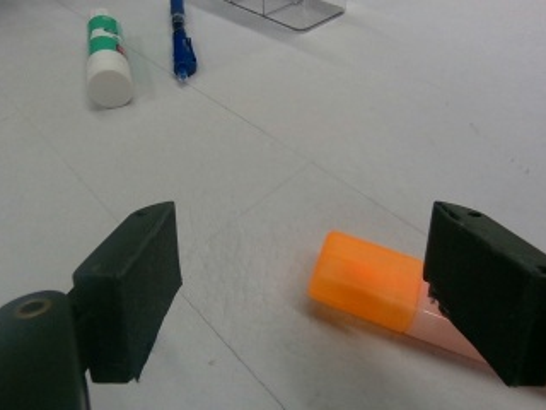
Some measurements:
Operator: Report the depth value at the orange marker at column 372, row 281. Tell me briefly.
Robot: Its depth is about 12.9 centimeters.
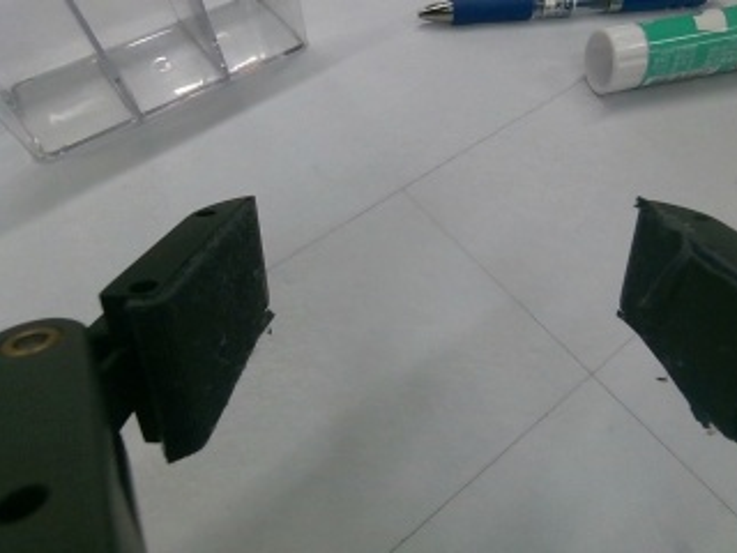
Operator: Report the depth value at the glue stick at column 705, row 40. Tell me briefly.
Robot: Its depth is about 18.3 centimeters.
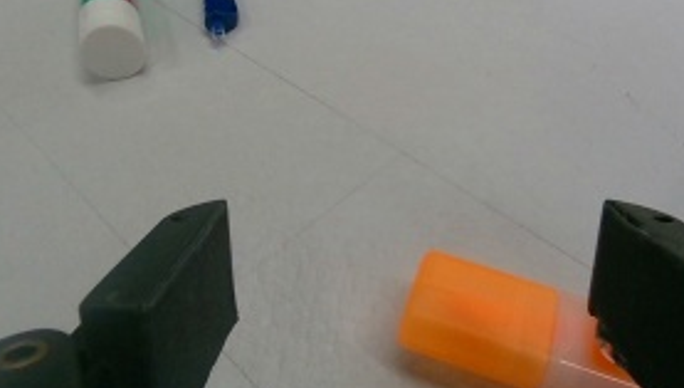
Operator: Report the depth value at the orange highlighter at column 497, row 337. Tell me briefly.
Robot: Its depth is about 12.7 centimeters.
